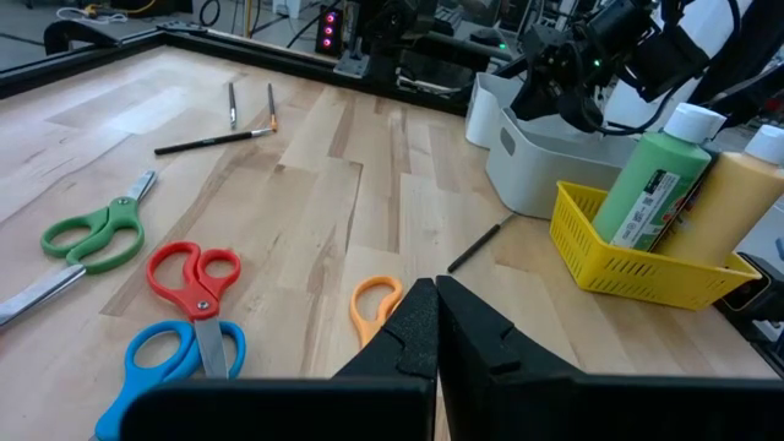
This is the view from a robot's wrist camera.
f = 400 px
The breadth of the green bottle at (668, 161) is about 4.9 cm.
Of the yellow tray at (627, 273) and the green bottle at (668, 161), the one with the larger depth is the yellow tray.
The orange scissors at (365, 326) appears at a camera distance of 25.3 cm.
